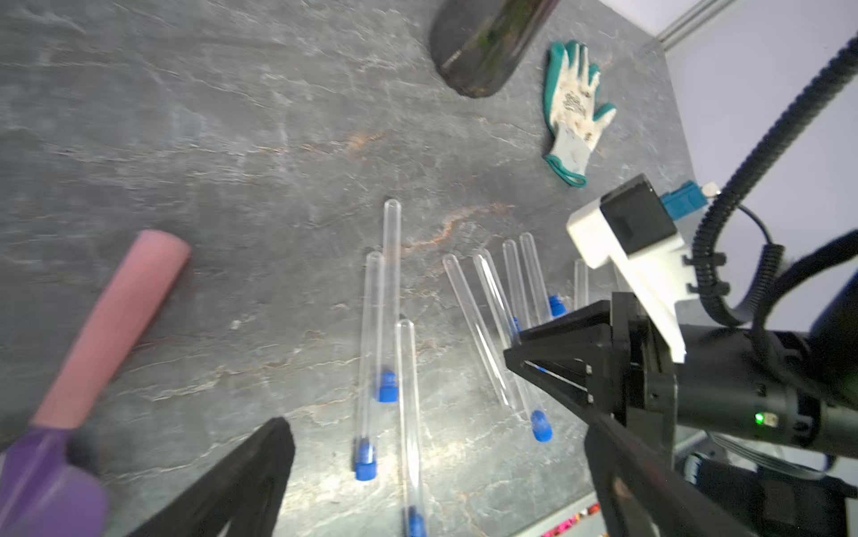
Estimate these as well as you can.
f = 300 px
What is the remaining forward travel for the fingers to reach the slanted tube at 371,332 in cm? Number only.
13.4
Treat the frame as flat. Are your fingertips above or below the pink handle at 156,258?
below
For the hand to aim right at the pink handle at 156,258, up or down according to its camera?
up
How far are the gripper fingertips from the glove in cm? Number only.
43.9
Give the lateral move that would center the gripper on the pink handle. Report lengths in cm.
16.4 left
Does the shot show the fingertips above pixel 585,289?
no
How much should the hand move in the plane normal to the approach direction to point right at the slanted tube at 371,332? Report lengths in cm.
5.0 left, 6.9 down
